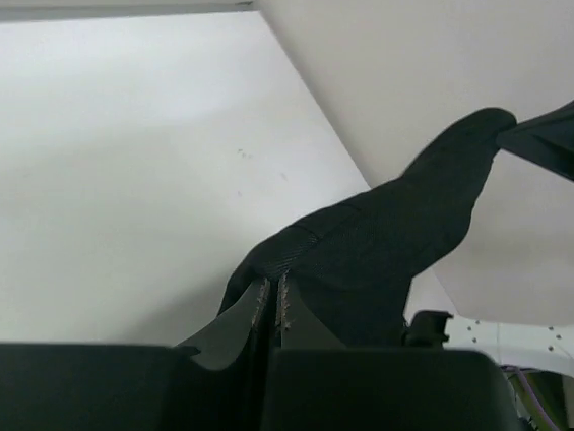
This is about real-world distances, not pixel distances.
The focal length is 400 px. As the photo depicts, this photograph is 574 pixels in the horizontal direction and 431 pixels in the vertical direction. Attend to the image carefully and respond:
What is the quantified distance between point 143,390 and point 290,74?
932 millimetres

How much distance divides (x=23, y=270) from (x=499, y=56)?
799mm

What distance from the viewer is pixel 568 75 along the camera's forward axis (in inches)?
25.95

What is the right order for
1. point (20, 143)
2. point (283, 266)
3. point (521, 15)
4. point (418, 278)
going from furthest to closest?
point (418, 278) → point (521, 15) → point (20, 143) → point (283, 266)

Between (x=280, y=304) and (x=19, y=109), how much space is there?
0.547 metres

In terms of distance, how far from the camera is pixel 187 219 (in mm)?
600

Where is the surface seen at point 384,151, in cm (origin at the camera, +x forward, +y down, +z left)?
(90.4, -14.3, -22.1)

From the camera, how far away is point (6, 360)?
33mm

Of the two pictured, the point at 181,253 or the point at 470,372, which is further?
the point at 181,253

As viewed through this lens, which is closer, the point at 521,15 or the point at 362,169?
the point at 521,15

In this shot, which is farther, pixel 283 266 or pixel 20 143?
pixel 20 143

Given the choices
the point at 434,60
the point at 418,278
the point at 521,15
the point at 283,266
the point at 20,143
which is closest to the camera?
the point at 283,266

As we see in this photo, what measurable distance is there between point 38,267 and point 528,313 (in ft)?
3.024

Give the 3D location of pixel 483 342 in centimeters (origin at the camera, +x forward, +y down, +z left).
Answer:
(60.1, 19.5, -30.2)

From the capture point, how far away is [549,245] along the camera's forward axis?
777 mm

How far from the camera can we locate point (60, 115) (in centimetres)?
53.8

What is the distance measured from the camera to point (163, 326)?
20.37 inches

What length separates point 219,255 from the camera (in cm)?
61.2

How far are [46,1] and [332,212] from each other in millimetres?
614

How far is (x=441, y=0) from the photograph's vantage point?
724mm

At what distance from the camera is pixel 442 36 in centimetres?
74.7

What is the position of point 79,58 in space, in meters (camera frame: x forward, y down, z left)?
(0.587, -0.228, 0.302)

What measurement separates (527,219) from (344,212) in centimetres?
74.9
